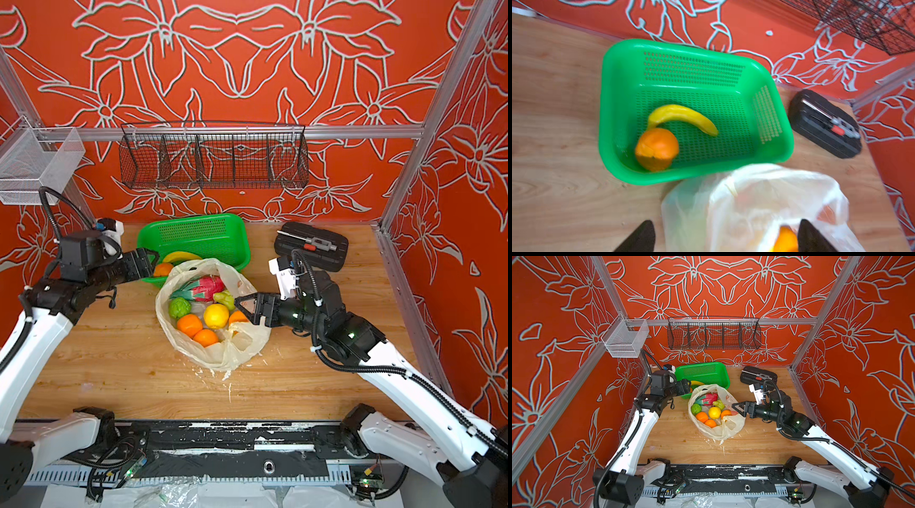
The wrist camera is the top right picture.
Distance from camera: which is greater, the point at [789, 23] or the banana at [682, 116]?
The point at [789, 23].
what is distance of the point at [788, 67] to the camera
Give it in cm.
59.6 cm.
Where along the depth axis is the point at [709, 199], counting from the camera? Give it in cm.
21.2 cm.
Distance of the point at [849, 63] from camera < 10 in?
No.
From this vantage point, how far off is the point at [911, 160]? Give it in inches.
23.1 in.
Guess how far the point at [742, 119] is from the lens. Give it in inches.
19.3 in.
